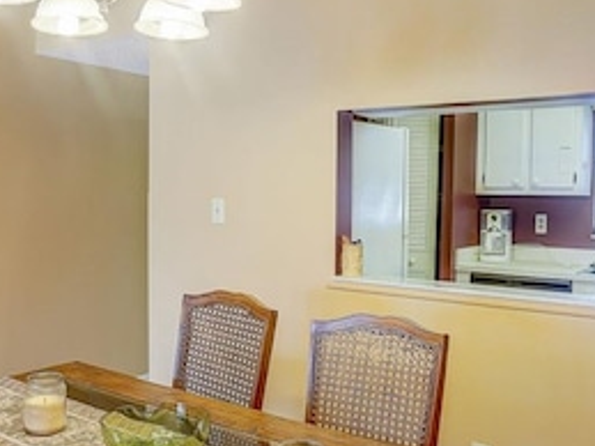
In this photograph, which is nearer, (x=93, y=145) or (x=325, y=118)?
(x=325, y=118)

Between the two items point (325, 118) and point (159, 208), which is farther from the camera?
point (159, 208)

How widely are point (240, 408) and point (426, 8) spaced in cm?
153

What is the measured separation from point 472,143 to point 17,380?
2912 mm

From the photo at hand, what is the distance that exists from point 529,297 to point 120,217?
2.79m

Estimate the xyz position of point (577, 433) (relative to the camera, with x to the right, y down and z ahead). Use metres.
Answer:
(0.88, 0.66, 2.11)

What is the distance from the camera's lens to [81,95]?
398cm

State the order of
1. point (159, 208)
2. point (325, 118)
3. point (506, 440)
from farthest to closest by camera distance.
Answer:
point (159, 208) → point (325, 118) → point (506, 440)

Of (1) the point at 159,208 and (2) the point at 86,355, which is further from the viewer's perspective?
(2) the point at 86,355

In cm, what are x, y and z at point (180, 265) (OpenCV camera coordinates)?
(-55, 20, 312)

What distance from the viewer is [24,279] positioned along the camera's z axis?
374cm

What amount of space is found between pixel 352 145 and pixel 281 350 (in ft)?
2.93

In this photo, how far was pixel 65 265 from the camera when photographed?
3.93 metres

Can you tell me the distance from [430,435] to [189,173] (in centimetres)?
179

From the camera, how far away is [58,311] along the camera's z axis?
3.91 metres

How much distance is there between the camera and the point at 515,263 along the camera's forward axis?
4.04 m

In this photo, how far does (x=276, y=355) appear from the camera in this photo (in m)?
2.79

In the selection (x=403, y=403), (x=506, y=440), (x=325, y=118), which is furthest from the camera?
(x=325, y=118)

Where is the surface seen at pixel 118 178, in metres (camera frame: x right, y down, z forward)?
(-1.15, -0.28, 4.21)

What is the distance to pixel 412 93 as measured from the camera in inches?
95.7

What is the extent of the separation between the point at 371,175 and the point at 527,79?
781mm

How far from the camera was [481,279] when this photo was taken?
152 inches

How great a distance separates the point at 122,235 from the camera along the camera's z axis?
14.0 feet
